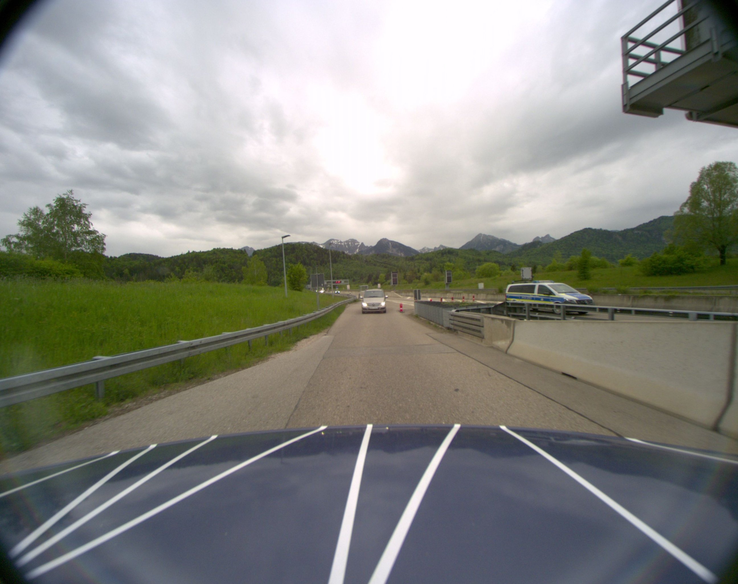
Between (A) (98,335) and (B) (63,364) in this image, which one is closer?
(B) (63,364)

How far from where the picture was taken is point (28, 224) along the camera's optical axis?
87.3 feet

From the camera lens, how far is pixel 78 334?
617cm

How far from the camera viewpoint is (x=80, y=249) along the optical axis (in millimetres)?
29418

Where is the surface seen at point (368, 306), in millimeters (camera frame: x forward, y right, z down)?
(19904, -118, 889)

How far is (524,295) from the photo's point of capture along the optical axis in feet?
55.5

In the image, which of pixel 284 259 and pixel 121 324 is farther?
pixel 284 259

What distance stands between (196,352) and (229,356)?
1.33 metres

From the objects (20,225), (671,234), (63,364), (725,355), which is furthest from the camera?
(671,234)

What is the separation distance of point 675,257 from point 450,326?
43368mm

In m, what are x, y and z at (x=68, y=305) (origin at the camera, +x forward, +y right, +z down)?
(7.38, -8.58, 0.31)

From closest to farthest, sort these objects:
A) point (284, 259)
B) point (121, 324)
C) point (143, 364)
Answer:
point (143, 364)
point (121, 324)
point (284, 259)

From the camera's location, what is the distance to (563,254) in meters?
64.3

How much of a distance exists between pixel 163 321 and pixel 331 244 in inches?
1623

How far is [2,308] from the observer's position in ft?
20.7

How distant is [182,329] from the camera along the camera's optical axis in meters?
7.94

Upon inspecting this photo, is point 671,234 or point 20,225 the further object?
point 671,234

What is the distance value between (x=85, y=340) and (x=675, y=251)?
5991cm

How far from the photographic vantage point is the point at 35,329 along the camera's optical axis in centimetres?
592

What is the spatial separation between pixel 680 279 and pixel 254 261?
68.2m

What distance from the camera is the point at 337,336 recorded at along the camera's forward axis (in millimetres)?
10526

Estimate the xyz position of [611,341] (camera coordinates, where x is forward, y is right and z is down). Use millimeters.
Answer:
(3891, 3614, 696)

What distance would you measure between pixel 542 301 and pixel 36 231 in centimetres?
4504
